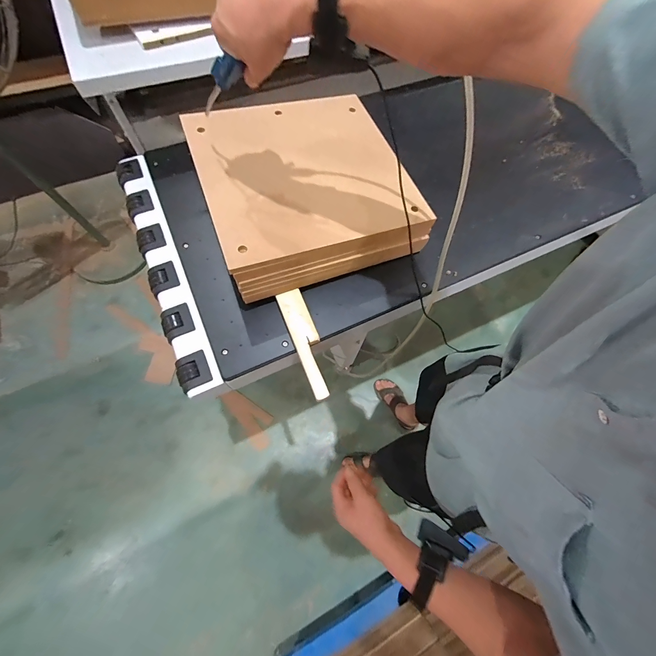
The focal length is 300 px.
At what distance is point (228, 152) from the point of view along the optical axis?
1.789 ft

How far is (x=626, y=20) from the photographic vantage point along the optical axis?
19.0cm

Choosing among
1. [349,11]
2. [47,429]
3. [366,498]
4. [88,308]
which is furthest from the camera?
[88,308]

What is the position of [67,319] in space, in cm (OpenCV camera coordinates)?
(-125.7, -4.1, 144.8)

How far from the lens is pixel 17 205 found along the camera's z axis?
5.209 ft

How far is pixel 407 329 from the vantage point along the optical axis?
150.6cm

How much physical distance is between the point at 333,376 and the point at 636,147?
1.222 m

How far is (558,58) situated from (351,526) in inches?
23.20

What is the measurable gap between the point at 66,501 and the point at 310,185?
1.512m

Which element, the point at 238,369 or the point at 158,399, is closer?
the point at 238,369

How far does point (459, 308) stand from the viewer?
160.0 centimetres

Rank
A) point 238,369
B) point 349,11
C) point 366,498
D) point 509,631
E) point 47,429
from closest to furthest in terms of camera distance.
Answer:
1. point 349,11
2. point 509,631
3. point 366,498
4. point 238,369
5. point 47,429

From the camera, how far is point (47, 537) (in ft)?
3.740

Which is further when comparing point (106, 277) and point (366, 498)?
point (106, 277)

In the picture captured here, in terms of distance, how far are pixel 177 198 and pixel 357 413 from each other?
3.512ft

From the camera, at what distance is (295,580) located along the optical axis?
4.167ft

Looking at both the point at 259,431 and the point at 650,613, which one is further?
the point at 259,431

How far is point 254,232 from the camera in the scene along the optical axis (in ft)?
1.579

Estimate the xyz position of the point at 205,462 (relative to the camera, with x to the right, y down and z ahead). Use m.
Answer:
(-0.510, 0.562, 1.252)

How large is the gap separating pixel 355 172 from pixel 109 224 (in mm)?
1683

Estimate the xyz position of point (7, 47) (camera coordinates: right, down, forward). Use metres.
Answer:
(-0.869, -0.761, 0.814)

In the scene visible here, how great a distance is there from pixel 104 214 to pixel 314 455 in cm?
173.1

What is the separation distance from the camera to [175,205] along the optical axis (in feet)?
2.107
